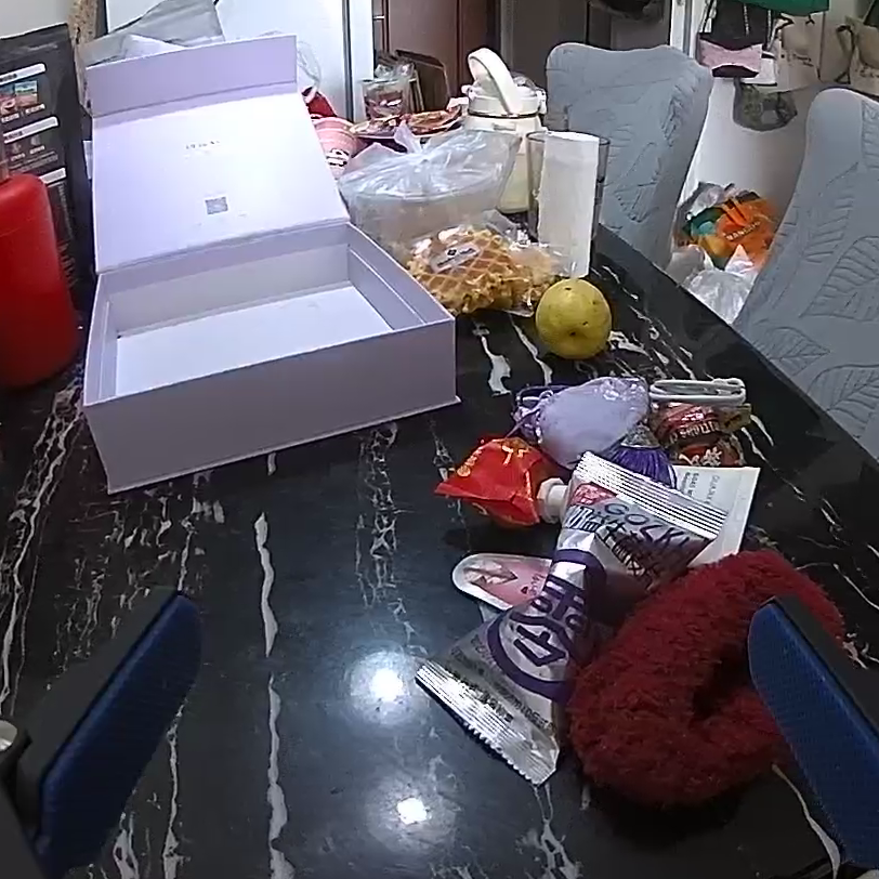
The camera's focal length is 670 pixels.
Query: Switching sharp focus from the fluffy dark red scrunchie to the pear, should the focus distance move farther or nearer?
Result: farther
Query: A point one quarter of the way from the red canister toward the lilac pouch lies on which side of the red canister, right or left?
Result: right
Query: From the camera's angle, does the fluffy dark red scrunchie head right if it's pushed away from the red canister?
Result: yes
Query: If a printed copy of the photo were rotated by 180 degrees once, where would the pear be, right or left?
Result: left
